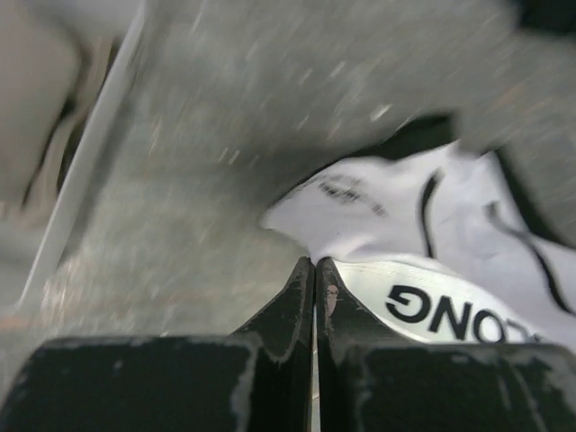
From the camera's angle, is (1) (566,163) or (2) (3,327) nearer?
(2) (3,327)

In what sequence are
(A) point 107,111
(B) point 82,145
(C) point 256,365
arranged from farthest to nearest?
(A) point 107,111
(B) point 82,145
(C) point 256,365

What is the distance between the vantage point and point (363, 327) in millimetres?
81

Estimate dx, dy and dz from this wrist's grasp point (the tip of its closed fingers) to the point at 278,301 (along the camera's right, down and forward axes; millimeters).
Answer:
(-13, 3, -50)

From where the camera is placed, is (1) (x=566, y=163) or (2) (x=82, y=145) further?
(1) (x=566, y=163)

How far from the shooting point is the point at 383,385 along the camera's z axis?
3.0 cm

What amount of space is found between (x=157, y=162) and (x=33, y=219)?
0.080 metres

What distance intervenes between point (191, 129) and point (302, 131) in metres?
0.079

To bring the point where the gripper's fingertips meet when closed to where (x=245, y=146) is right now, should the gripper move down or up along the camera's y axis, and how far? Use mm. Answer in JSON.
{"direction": "up", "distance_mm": 68}

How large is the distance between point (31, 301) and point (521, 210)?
39.9cm

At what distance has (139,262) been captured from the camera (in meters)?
0.266

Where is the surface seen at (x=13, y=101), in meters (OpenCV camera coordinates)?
(-0.125, -0.053, 0.189)

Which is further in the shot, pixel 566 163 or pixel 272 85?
pixel 566 163

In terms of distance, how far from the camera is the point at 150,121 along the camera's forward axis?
25.9 cm

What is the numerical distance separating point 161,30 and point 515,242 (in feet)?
1.049

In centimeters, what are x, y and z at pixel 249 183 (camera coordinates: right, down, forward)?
(-2.7, -2.3, 28.2)

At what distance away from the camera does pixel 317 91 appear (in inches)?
11.37

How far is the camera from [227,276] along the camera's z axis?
28.4 cm

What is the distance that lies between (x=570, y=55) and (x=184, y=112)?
0.370 m

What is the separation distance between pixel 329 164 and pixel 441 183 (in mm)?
100

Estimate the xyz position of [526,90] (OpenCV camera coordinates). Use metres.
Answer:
(0.225, -0.119, 0.347)

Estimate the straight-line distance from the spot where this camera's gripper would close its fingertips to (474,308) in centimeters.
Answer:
7.7

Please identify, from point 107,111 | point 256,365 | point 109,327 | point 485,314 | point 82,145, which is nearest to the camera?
point 256,365

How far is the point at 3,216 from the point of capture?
194 millimetres

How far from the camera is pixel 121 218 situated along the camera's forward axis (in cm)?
26.1

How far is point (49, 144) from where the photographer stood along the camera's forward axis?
0.670 ft

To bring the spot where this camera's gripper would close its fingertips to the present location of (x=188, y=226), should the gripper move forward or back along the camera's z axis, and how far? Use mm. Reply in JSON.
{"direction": "forward", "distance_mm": 124}
